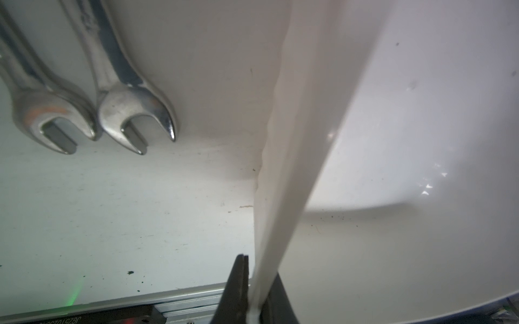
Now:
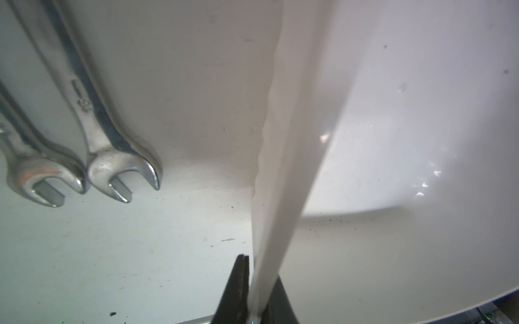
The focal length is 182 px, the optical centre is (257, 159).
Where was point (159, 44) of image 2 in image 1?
out of view
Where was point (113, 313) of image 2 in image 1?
[130, 272]
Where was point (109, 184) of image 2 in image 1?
[123, 130]
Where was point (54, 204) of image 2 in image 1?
[66, 151]
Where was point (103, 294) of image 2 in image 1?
[121, 253]
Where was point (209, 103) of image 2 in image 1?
[236, 32]
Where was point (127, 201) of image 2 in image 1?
[142, 153]
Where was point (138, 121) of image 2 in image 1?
[153, 53]
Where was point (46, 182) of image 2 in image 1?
[56, 125]
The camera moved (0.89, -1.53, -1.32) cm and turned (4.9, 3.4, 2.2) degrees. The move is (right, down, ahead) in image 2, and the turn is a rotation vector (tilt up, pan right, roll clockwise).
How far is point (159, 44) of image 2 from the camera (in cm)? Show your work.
In image 1: out of view, so can't triangulate
Depth by eye ~ 7.5 cm
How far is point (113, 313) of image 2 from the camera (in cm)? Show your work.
In image 1: (130, 272)
Lens distortion: small, but non-square pixels can throw off triangulation
Depth by eye ~ 16.5 cm
